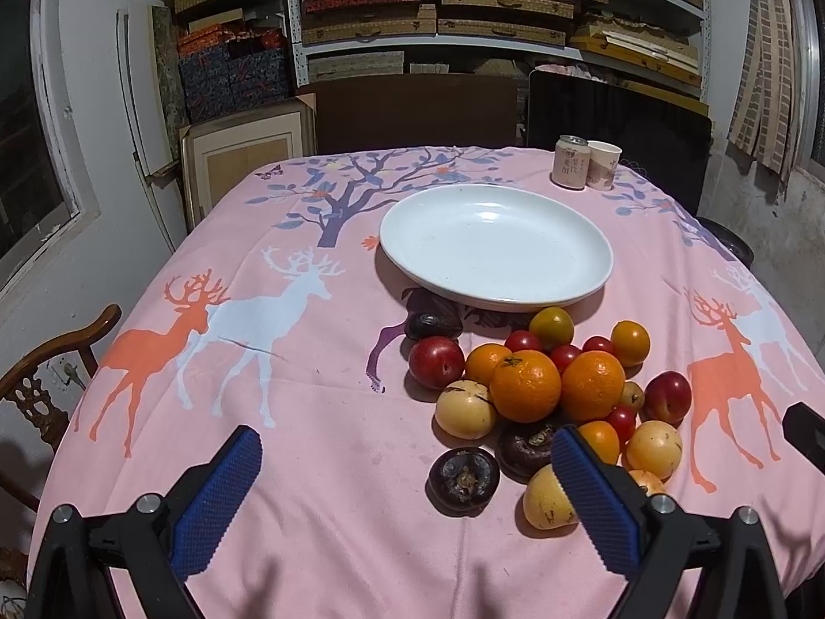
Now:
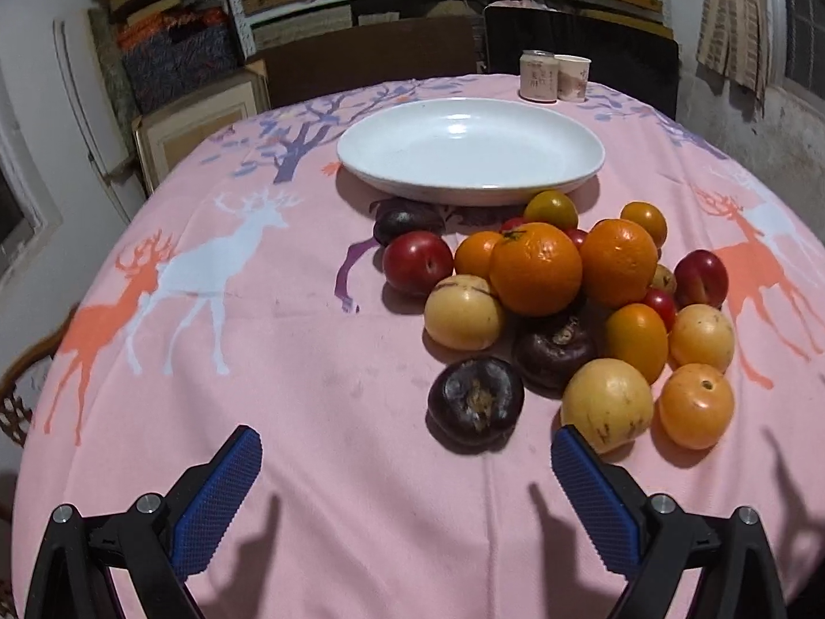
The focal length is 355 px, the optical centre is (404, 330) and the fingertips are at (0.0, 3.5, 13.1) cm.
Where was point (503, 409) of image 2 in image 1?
[481, 489]
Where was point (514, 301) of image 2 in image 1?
[504, 410]
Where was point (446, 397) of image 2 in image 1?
[443, 475]
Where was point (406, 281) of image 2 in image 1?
[425, 377]
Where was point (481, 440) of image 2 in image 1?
[463, 508]
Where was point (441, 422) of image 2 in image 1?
[436, 491]
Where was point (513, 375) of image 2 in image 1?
[493, 466]
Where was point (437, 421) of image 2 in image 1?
[433, 490]
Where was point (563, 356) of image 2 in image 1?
[533, 455]
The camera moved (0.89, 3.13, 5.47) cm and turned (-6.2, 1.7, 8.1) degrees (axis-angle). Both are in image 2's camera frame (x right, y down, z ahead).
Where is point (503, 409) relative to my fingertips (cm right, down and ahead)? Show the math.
Match in image 1: (481, 489)
Lens distortion: too large to triangulate
Depth: about 13.9 cm
Right of the camera: about 4.0 cm
Down from the camera: about 3.2 cm
From the fingertips = (right, down, depth) - fingertips = (4.0, 3.2, 13.9) - (0.0, 3.5, 13.1) = (4.0, -0.3, 0.8) cm
Between the fingers? maybe
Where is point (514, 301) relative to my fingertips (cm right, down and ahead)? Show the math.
Match in image 1: (504, 410)
Lens distortion: too large to triangulate
Depth: about 15.7 cm
Right of the camera = (x - centre x) * depth / focal length = (514 - 404) * 15.7 / 355 = 4.9 cm
Down from the camera = (y - centre y) * depth / focal length = (301 - 330) * 15.7 / 355 = -1.3 cm
From the fingertips = (right, down, depth) - fingertips = (4.9, -1.3, 15.7) - (0.0, 3.5, 13.1) = (4.9, -4.8, 2.6) cm
Between the fingers? no
